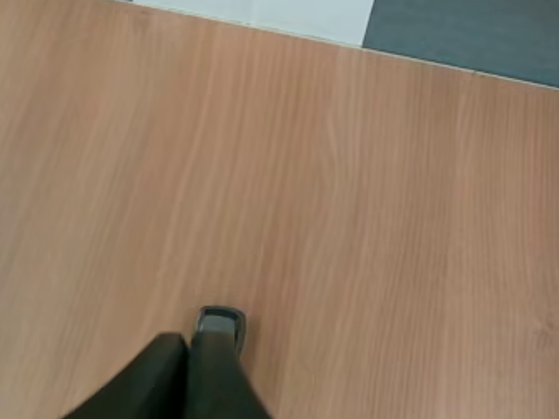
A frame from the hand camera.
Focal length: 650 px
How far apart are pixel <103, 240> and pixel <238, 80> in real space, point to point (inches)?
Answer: 5 inches
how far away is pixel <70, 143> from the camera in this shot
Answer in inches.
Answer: 15 inches
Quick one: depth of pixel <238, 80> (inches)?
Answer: 16 inches
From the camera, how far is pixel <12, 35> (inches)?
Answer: 16 inches
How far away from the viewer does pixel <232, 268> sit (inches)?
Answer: 14 inches
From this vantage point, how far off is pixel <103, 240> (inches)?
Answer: 14 inches
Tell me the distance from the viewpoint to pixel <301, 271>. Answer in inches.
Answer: 15 inches
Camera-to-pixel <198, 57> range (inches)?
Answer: 16 inches
